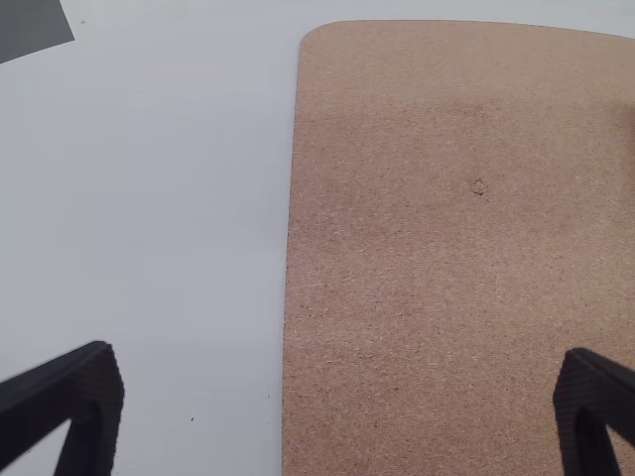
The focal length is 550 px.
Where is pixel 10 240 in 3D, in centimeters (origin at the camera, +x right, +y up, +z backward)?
(-25.2, 0.6, -34.3)

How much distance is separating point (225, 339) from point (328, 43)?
0.850 ft

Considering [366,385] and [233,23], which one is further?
[233,23]

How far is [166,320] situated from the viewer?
306mm

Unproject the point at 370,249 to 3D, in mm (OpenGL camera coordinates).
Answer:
(17, -1, -321)

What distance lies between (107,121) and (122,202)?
3.62 inches

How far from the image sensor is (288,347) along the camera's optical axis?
29.1 cm

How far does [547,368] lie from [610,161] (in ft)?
0.56

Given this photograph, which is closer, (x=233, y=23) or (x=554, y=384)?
(x=554, y=384)

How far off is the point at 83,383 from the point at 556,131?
363 millimetres

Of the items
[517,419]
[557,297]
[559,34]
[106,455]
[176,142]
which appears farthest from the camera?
[559,34]

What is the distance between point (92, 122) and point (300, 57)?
18.0 centimetres

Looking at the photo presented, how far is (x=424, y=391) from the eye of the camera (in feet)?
0.90

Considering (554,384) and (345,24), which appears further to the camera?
(345,24)

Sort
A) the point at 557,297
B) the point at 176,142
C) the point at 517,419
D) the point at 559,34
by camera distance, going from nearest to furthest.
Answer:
1. the point at 517,419
2. the point at 557,297
3. the point at 176,142
4. the point at 559,34

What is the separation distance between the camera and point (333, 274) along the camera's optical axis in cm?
31.4

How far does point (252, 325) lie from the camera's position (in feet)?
0.99

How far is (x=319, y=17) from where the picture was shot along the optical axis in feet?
1.47

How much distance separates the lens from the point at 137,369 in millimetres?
291

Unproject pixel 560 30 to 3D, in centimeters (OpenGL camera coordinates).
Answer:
(20.2, 20.2, -43.2)

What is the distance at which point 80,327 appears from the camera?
0.30m

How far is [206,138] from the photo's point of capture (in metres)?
0.38

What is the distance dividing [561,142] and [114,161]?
12.91 inches
